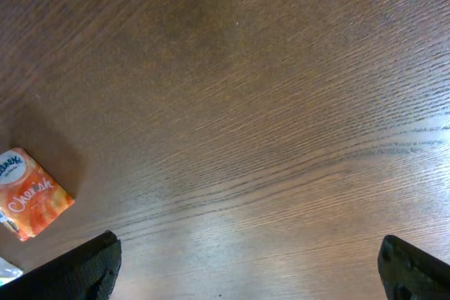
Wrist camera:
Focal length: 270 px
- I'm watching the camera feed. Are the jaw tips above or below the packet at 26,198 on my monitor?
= below
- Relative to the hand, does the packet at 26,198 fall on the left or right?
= left
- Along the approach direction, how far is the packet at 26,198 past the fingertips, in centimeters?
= 13.7
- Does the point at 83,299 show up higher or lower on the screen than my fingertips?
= lower
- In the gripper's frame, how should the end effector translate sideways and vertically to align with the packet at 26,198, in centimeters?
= 21.1 left, then 7.6 down
